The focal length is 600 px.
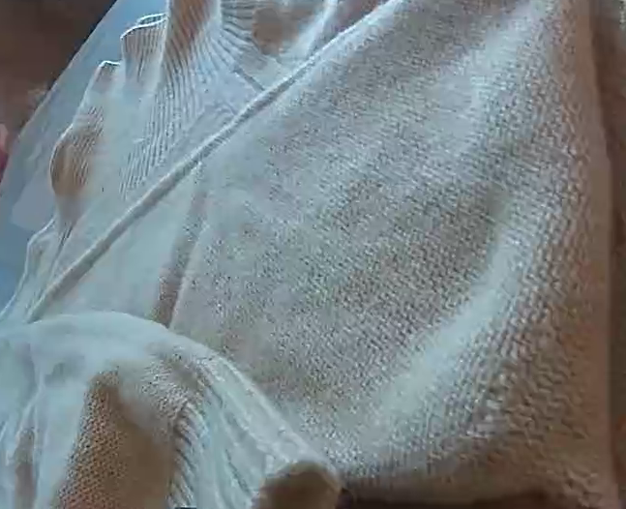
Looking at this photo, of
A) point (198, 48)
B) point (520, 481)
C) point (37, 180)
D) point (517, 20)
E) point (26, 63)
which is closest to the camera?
point (520, 481)

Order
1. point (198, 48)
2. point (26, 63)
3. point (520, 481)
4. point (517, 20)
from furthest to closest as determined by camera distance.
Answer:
point (26, 63), point (198, 48), point (517, 20), point (520, 481)

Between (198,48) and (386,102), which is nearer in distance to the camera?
(386,102)

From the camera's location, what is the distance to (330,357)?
12.9 centimetres

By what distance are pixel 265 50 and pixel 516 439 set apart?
189mm

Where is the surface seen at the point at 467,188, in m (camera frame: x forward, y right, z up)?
(0.119, 0.032, 0.014)

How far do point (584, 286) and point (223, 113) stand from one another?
0.559ft

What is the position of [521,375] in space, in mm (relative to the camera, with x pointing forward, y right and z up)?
(91, 34, -18)

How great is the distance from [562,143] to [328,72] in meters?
0.09

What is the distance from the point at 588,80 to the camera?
11.1 cm

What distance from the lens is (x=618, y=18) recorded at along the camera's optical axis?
0.13m

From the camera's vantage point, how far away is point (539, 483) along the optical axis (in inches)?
3.41

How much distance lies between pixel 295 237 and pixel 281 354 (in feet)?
0.10

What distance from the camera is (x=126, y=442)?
145 millimetres

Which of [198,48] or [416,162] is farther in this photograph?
[198,48]

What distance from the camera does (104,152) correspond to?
1.097 ft

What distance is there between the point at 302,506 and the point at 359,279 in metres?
0.05

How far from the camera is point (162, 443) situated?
0.446 feet

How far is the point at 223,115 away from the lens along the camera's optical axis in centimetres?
23.1

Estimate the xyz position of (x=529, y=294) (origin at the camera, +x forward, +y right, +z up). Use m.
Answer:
(0.097, 0.037, -0.006)

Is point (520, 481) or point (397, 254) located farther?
point (397, 254)

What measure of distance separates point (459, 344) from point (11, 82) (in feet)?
7.97

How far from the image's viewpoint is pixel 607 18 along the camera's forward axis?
5.05 inches
